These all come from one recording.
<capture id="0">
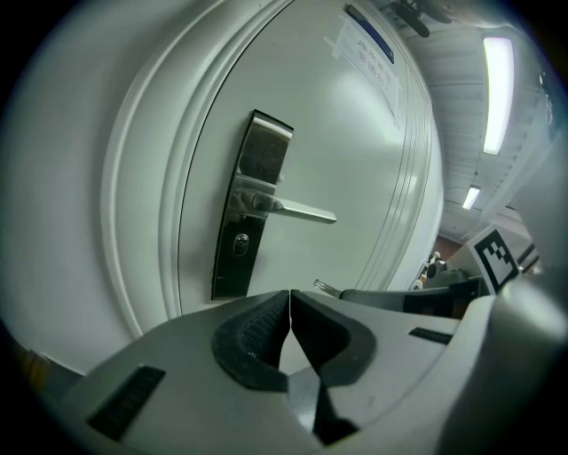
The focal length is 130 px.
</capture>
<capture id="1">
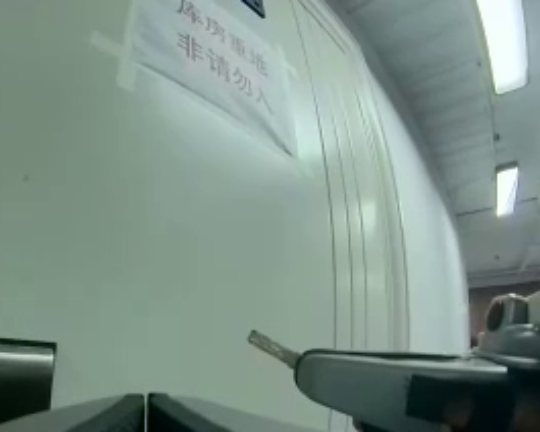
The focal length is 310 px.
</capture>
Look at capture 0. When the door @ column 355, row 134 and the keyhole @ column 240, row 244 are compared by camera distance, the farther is the door.
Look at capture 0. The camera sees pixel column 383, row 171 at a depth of 13 inches.
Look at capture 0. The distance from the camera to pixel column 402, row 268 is 27 inches.
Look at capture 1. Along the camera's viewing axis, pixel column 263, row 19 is 23 inches out.
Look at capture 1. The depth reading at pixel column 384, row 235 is 33 inches.
